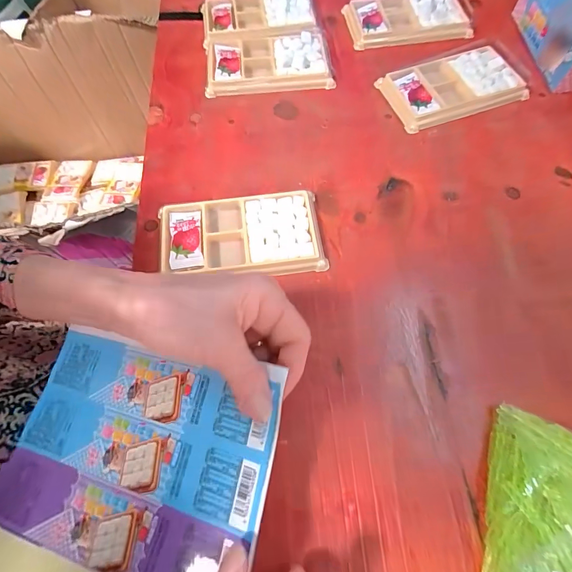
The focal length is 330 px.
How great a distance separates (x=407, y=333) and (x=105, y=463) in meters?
0.22

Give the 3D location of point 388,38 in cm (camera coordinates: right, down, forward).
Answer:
(11.8, -28.6, 38.6)

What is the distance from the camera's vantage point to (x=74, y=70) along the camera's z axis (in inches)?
24.04

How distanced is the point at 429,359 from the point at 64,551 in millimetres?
258

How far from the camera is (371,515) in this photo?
0.21 meters

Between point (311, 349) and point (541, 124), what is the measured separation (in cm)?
34.2

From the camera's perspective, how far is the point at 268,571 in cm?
19.7

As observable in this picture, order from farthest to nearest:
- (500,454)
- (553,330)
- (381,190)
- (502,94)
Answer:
(502,94)
(381,190)
(553,330)
(500,454)

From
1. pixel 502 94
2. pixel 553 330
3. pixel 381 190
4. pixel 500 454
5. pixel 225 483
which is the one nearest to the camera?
pixel 225 483

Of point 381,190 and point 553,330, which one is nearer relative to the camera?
point 553,330

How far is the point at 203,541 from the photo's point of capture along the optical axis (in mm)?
182

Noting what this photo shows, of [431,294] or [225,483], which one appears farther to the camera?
[431,294]

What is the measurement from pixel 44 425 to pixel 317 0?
0.55m

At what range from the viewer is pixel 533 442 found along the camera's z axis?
211mm

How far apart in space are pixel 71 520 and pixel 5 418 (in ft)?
0.36

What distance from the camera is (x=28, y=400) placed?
0.27 m

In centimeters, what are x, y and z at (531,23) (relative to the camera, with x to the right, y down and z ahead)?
(27.7, -29.6, 37.7)

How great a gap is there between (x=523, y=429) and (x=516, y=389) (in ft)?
0.10

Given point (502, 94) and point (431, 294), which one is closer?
point (431, 294)

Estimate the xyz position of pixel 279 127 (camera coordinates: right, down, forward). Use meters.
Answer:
(-0.006, -0.163, 0.344)

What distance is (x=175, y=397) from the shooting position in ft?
0.70

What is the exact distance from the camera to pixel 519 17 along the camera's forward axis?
1.297ft

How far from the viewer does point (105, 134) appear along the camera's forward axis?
0.73 meters
